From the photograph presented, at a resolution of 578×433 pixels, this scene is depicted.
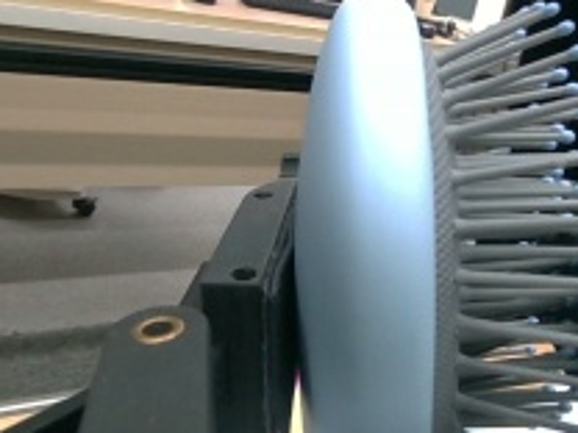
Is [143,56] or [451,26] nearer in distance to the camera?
[143,56]

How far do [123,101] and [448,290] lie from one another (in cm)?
134.8

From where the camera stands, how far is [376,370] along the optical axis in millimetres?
71

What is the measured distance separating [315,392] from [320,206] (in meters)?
0.024

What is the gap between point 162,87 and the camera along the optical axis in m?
1.352

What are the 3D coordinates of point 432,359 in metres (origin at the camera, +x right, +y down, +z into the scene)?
(0.017, 0.017, 0.070)

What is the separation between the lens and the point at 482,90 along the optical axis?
0.097 meters

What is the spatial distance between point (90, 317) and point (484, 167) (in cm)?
154.9

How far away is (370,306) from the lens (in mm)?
71

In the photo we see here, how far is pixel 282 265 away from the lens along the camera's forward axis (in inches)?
3.41

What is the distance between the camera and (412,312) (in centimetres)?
7.0

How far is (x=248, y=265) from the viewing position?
3.31 inches

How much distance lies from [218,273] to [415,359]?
0.094 feet

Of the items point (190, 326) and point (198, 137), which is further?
point (198, 137)

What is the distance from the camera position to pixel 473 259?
86 millimetres

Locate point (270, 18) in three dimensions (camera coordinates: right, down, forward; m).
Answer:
(-0.039, -0.467, 1.414)

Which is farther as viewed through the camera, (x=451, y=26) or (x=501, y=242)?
(x=451, y=26)
